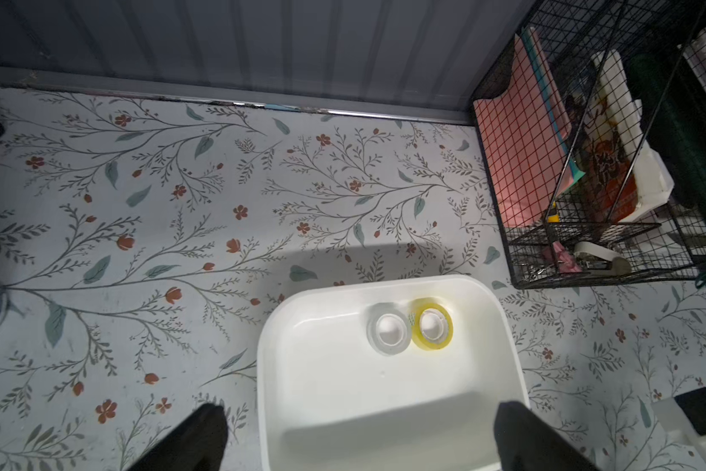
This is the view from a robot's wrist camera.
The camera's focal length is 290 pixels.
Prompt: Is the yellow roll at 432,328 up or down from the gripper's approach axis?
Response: Move down.

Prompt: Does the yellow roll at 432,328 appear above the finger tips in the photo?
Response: Yes.

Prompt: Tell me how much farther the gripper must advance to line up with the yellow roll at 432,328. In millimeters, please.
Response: 198 mm.

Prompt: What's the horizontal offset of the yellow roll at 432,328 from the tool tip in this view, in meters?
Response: Estimate: 0.087 m to the right.

